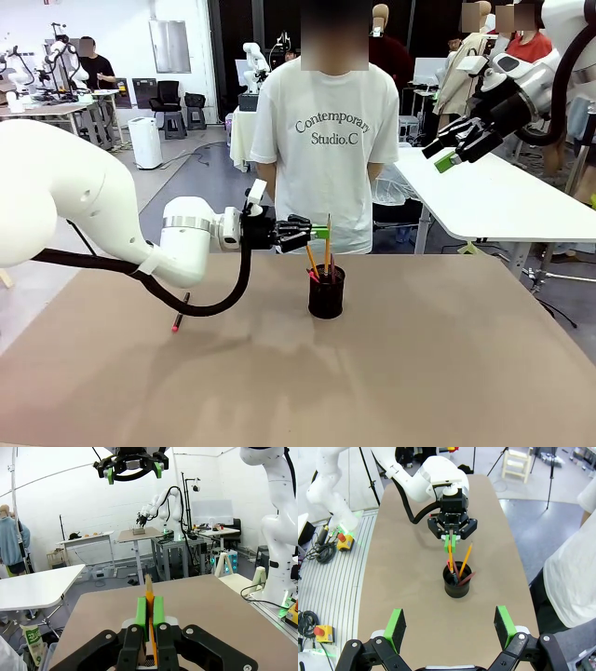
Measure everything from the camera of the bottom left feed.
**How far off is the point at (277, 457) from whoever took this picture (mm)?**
376mm

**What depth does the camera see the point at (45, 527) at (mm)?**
3416mm

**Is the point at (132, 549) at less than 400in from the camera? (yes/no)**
Yes

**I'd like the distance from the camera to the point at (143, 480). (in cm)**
355.5cm

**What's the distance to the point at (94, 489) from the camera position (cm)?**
341.3cm

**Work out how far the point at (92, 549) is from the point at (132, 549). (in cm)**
95.6cm

